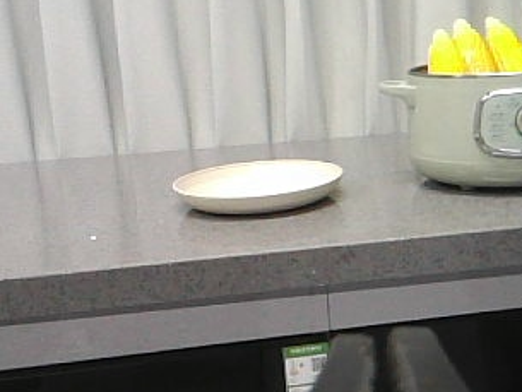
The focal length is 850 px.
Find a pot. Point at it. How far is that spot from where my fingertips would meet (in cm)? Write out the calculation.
Where the fingertips would meet: at (379, 388), depth ≈ 12.0 cm
Pot: at (493, 127), depth ≈ 90.0 cm
Ahead = object depth - fingertip depth = 90.0 - 12.0 = 78.0 cm
Right of the fingertips ≈ 12.3 cm
Down from the fingertips ≈ -8.1 cm
Straight-line distance = √(ahead² + right² + down²) = √(78.0² + 12.3² + (-8.1)²) = 79.4 cm
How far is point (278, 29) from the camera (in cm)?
137.2
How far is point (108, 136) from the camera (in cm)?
136.3
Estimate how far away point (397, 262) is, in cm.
80.1
